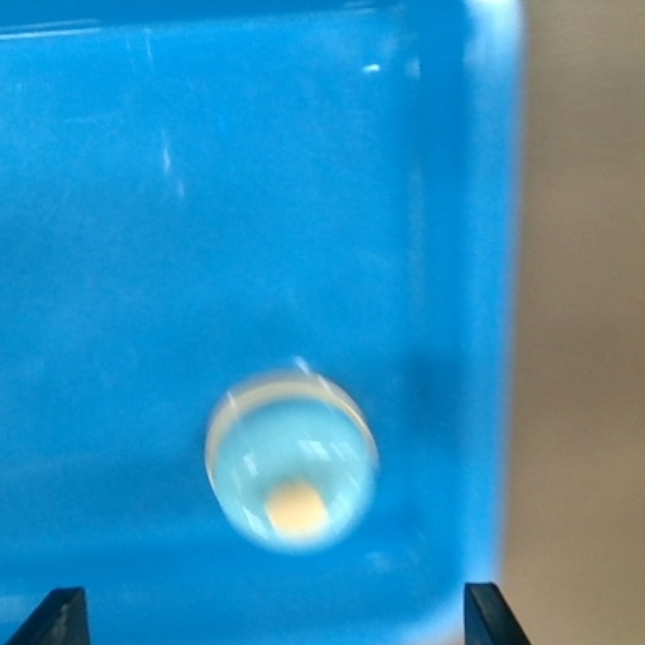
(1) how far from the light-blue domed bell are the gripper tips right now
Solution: Roughly 6.1cm
